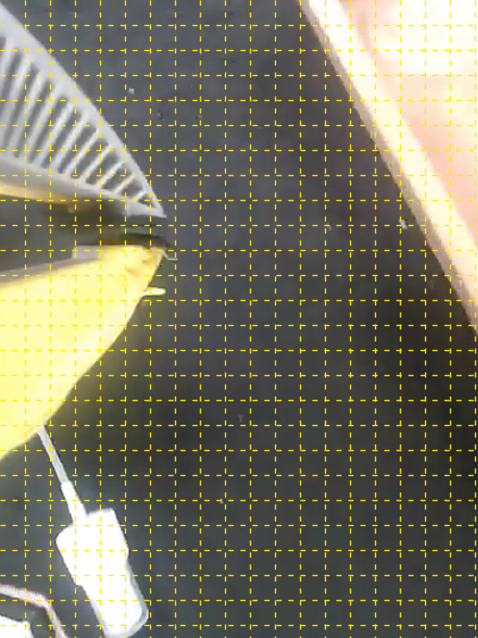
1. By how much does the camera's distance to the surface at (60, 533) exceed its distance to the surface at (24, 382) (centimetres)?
About 14.5 centimetres.
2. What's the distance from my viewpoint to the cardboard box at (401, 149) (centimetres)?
About 19.6 centimetres.
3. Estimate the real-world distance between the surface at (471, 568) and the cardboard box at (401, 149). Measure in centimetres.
About 14.5 centimetres.
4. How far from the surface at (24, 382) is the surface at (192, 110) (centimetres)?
About 15.3 centimetres.
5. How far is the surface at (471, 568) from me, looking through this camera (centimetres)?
About 20.3 centimetres.
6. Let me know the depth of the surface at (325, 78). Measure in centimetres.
About 20.4 centimetres.
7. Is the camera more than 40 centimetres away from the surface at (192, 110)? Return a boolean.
False
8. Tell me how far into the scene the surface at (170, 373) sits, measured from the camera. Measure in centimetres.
About 22.2 centimetres.
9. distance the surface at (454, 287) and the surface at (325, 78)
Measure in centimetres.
About 8.7 centimetres.
